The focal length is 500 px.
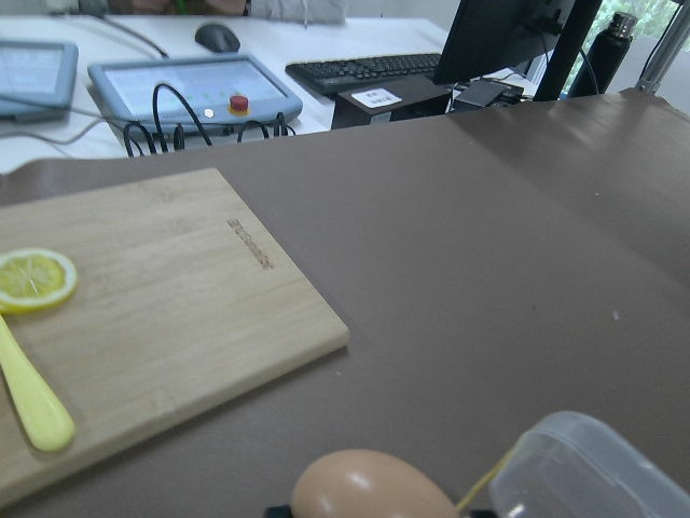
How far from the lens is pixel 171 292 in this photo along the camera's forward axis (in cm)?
38.1

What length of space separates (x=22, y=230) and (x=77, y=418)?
18.7 centimetres

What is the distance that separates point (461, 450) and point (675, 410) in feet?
0.653

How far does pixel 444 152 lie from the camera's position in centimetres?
67.9

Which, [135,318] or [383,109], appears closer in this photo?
[135,318]

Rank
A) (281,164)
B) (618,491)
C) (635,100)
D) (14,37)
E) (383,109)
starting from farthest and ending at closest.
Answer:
(635,100) → (14,37) → (383,109) → (281,164) → (618,491)

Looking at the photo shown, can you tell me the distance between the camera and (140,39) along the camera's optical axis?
1.024 meters

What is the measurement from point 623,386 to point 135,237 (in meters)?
0.425

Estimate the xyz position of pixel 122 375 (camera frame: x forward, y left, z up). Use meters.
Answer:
(0.322, 0.143, -0.073)

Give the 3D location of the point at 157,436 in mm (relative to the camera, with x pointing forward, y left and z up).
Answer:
(313, 117, -109)

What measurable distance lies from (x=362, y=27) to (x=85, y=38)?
71.3 cm

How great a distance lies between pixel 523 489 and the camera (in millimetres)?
257

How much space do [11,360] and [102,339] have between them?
5.3cm

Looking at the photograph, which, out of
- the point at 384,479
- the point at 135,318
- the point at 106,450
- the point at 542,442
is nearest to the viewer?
the point at 384,479

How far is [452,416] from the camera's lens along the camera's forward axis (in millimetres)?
364

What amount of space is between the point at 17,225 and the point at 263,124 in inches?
17.71

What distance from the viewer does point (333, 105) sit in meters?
0.947

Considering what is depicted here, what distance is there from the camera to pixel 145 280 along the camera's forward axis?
38.6cm

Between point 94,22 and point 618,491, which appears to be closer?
point 618,491

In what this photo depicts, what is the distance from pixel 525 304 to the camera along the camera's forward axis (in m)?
0.473

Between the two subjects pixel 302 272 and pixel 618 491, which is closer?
pixel 618 491

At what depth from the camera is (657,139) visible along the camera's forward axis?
870 millimetres

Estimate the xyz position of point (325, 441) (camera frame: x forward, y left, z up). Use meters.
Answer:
(0.331, 0.014, -0.119)
